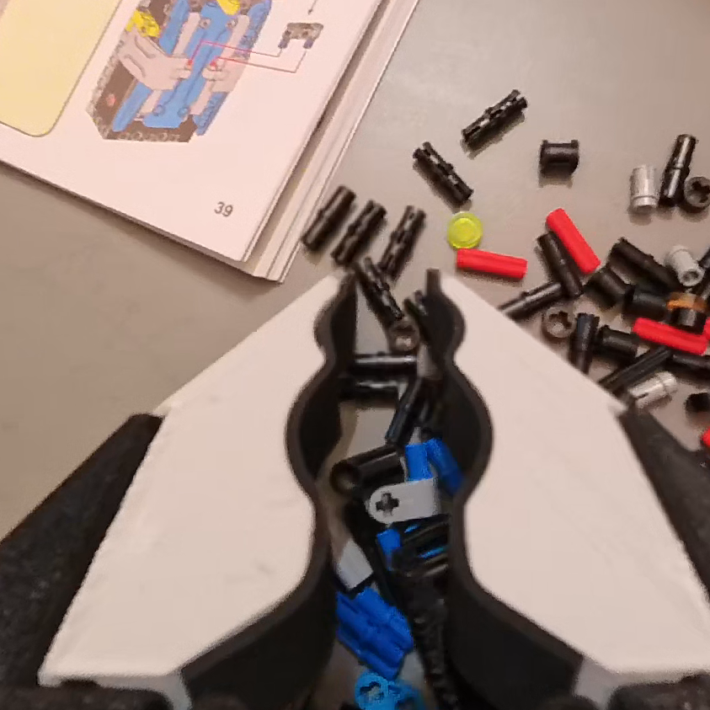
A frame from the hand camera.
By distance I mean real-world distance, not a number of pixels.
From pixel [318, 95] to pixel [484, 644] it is 124 mm.
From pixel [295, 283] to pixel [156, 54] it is 63 mm.
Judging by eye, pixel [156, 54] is 162 mm from the camera.
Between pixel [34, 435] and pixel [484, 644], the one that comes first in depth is pixel [484, 644].
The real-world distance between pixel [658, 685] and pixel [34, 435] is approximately 140 mm.
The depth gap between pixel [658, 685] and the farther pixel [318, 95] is 93 mm.
